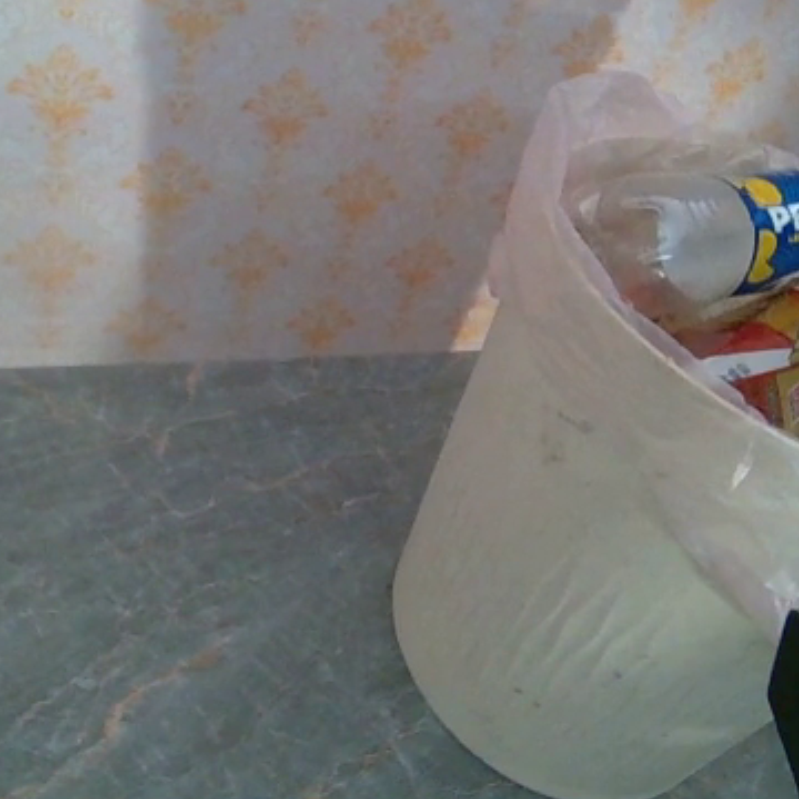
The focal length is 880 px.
Query: Measure the sideways offset of the blue-labelled bottle at (684, 243) from the jaws. Report lengths in cm. Number only. Use signs: + is right.
Result: 13.8
Query: Let me know the depth of the blue-labelled bottle at (684, 243). Report lengths in cm. Number only.
Result: 35.4
